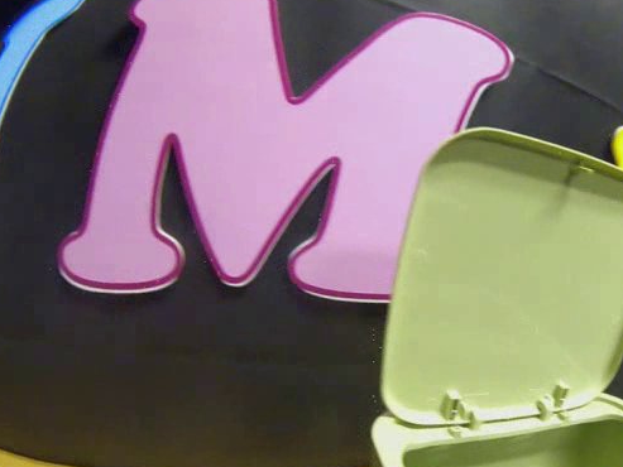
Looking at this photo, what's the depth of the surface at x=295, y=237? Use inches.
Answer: 13.5 inches.
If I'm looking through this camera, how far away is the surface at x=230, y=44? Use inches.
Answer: 11.9 inches.
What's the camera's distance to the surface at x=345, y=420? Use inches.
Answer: 15.2 inches.
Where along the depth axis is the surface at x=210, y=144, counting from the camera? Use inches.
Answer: 12.5 inches.
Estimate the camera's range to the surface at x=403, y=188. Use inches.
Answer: 13.5 inches.
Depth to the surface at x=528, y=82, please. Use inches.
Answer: 13.4 inches.
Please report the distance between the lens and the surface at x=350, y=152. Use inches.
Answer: 13.1 inches.
